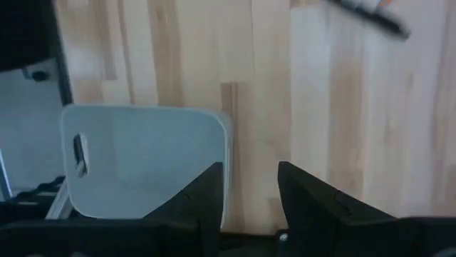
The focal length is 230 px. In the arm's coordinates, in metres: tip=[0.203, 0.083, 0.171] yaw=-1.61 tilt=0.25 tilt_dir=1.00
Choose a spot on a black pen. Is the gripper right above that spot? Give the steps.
Black pen: pixel (382, 18)
Going straight down, the gripper lands at: (271, 111)
Error right in the picture ≈ 0.110 m
Error up in the picture ≈ 0.101 m
Picture right, in the arm's axes = (cos(yaw), sin(yaw)) = (cos(-1.61), sin(-1.61)) = (-0.039, -0.999)
Picture up, in the arm's axes = (-sin(yaw), cos(yaw)) = (0.999, -0.039)
Move = error right × picture right + error up × picture up = 0.110 × (-0.039, -0.999) + 0.101 × (0.999, -0.039) = (0.097, -0.114) m
New position = tip + move = (0.203, 0.083) + (0.097, -0.114) = (0.300, -0.031) m
Distance to move = √(0.097² + (-0.114)²) = 0.150 m
Lined up (within 0.02 m)? 0.150 ≥ 0.02, so no
